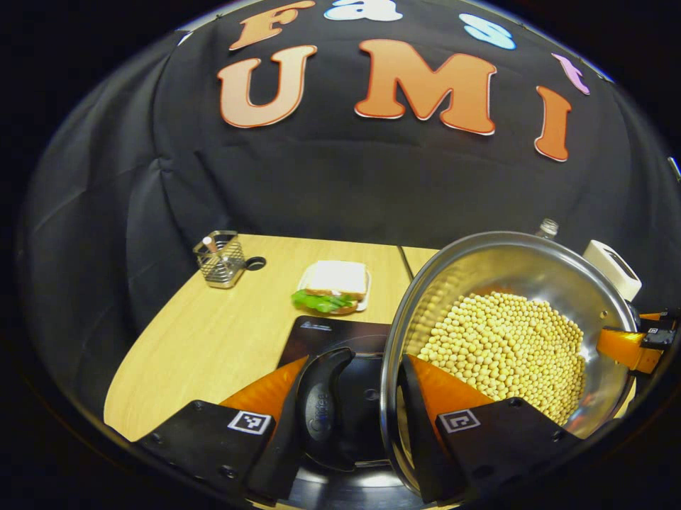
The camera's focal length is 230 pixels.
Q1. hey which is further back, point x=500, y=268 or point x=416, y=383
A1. point x=500, y=268

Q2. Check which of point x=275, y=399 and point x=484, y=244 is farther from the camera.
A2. point x=484, y=244

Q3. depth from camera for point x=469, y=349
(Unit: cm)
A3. 13.2 cm

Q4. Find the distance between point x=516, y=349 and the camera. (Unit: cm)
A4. 12.9 cm

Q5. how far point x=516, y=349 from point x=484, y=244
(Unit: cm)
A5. 10.7 cm

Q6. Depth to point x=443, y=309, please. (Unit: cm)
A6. 16.6 cm

